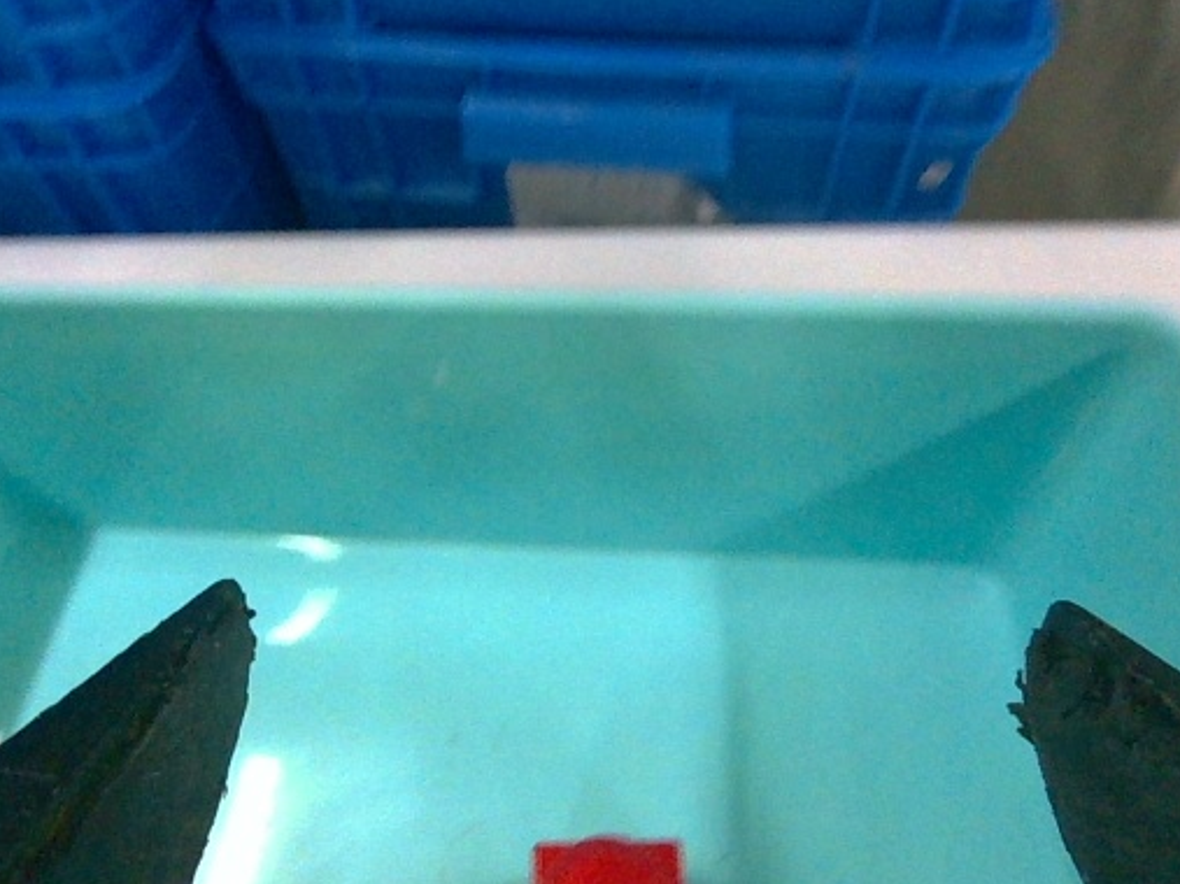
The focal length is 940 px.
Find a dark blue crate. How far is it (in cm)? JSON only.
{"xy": [401, 131], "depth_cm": 38.6}
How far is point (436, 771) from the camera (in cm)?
25.0
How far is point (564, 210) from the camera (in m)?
0.40
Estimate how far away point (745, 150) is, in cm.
36.9
